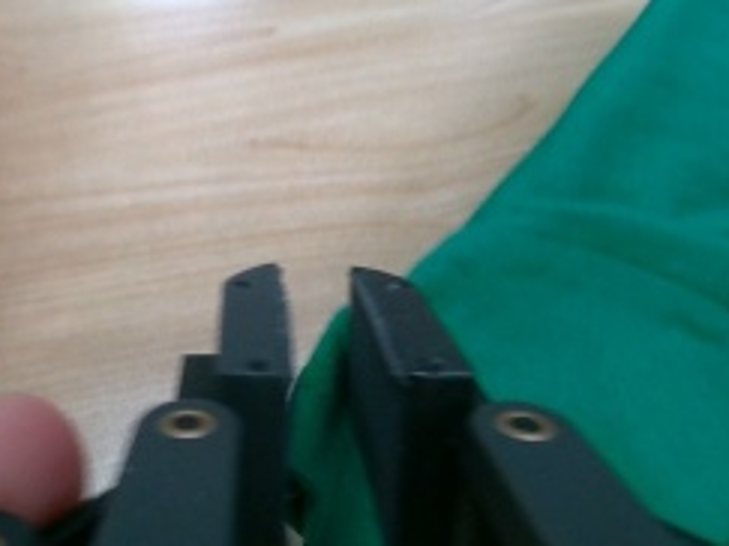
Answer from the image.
Query: Compare the point at 694,136 with the point at 130,250: which one is closer to the camera? Use a full sentence.
Result: When the point at 694,136 and the point at 130,250 are compared by distance to the camera, the closer is the point at 130,250.
Query: How much distance separates the camera from the point at 433,385? Answer in mm. Use a full sentence.
Result: Measured from the camera, the point at 433,385 is 78 mm away.
Query: How far back from the lens is the point at 19,124? Answer in mm. Use a full sentence.
Result: The distance between the lens and the point at 19,124 is 196 mm.
Query: How distant is the point at 616,148 from the point at 247,220? Answer in mm. Use a full sentence.
Result: A string stretched from the point at 247,220 to the point at 616,148 would measure 120 mm.
Query: What's the depth of the point at 514,196 in this frame? Answer in mm. Use a full sentence.
Result: The z-distance from the camera to the point at 514,196 is 202 mm.
Query: Checking: how far is the point at 247,220 from my camera right now? Answer in mm. Use a full sentence.
Result: The camera sees the point at 247,220 at a depth of 186 mm.
Query: Tell me the distance from the viewpoint to the point at 616,148. Answer in mm. Use a full sentence.
Result: In camera coordinates, the point at 616,148 has a depth of 221 mm.
